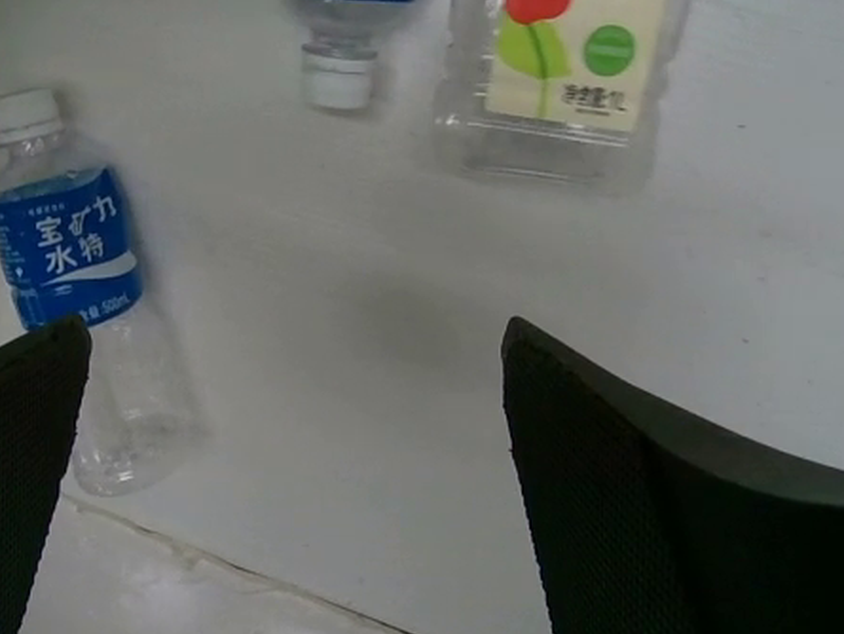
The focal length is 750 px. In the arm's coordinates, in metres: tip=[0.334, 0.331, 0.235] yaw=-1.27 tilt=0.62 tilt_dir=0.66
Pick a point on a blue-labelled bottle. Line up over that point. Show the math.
Blue-labelled bottle: at (55, 209)
Where the gripper would land: (424, 146)
Offset right in the picture: about -0.165 m
Offset up in the picture: about -0.029 m
Picture right, in the arm's axes = (cos(yaw), sin(yaw)) = (cos(-1.27), sin(-1.27)) = (0.296, -0.955)
Picture up, in the arm's axes = (-sin(yaw), cos(yaw)) = (0.955, 0.296)
Move = offset right * picture right + offset up * picture up = -0.165 * (0.296, -0.955) + (-0.029) * (0.955, 0.296) = (-0.077, 0.149) m
Goal = tip + move = (0.334, 0.331) + (-0.077, 0.149) = (0.257, 0.480) m
Distance to move = sqrt((-0.077)^2 + 0.149^2) = 0.168 m
Lined up to begin with (within 0.02 m)? 0.168 >= 0.02, so no
